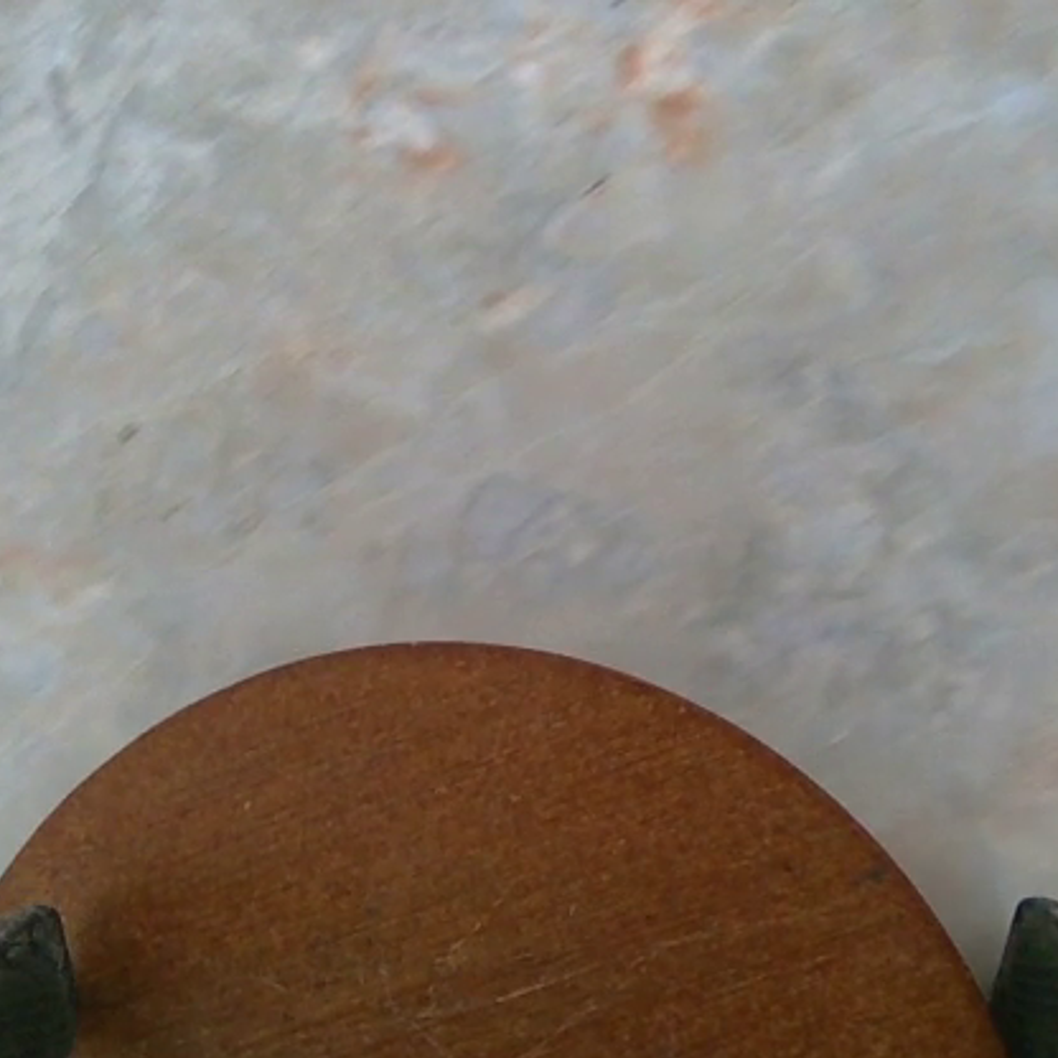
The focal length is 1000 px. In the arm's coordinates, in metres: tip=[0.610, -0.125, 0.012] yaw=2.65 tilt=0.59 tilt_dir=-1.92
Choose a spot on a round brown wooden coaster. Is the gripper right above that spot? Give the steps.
Round brown wooden coaster: at (502, 967)
Going straight down, the gripper lands at: (534, 958)
Offset right in the picture: about -0.002 m
Offset up in the picture: about 0.001 m
Picture right, in the arm's axes = (cos(yaw), sin(yaw)) = (cos(2.65), sin(2.65)) = (-0.882, 0.472)
Picture up, in the arm's axes = (-sin(yaw), cos(yaw)) = (-0.472, -0.882)
Move = offset right * picture right + offset up * picture up = -0.002 * (-0.882, 0.472) + 0.001 * (-0.472, -0.882) = (0.001, -0.002) m
New position = tip + move = (0.610, -0.125) + (0.001, -0.002) = (0.611, -0.127) m
Distance to move = sqrt(0.001^2 + (-0.002)^2) = 0.002 m
Lined up (within 0.02 m)? 0.002 < 0.02, so yes
